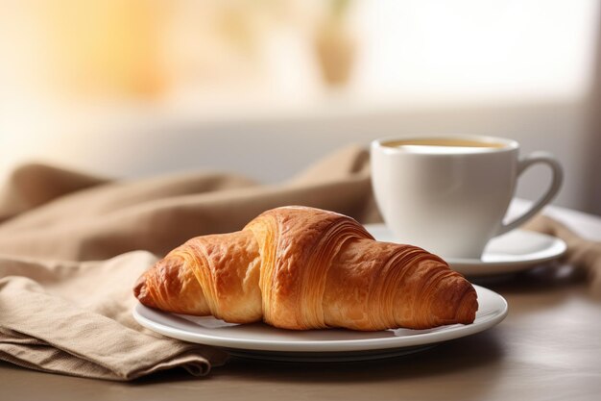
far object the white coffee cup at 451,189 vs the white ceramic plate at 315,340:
white coffee cup
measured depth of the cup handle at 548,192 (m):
0.891
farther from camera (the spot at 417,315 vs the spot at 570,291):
spot at 570,291
